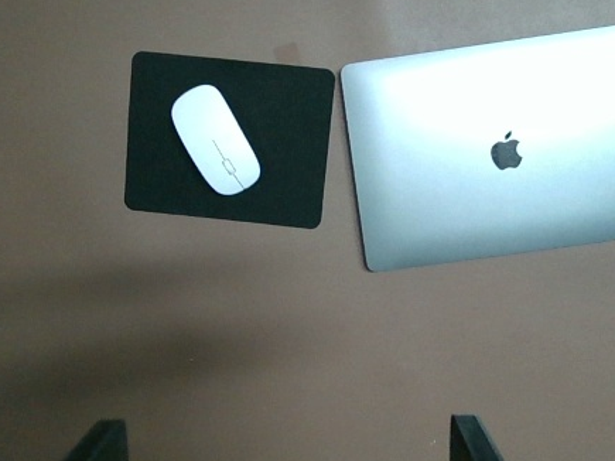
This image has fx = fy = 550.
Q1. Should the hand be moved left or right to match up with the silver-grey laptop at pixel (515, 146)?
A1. right

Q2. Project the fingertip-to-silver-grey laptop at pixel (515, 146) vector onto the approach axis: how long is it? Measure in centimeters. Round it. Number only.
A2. 39

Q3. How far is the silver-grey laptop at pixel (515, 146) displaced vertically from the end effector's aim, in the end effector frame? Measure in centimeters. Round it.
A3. up 10

